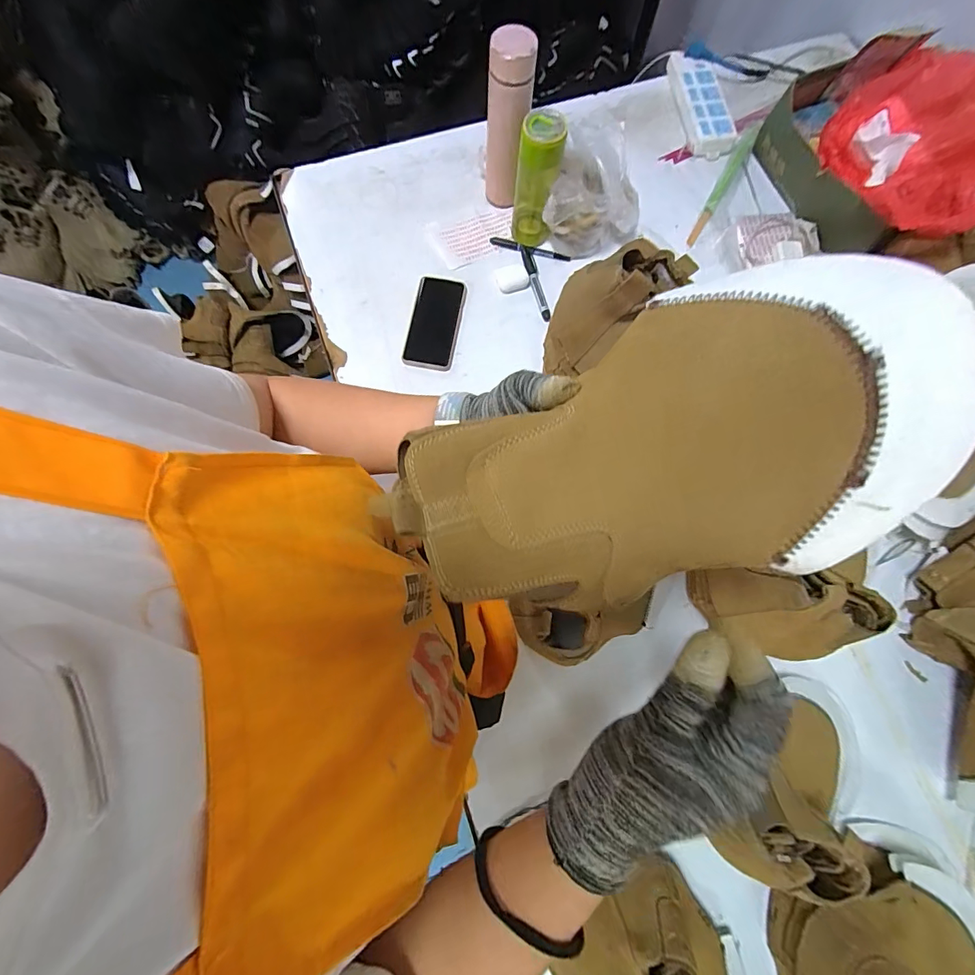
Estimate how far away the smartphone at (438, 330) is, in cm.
73.4
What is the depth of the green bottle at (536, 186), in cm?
69.5
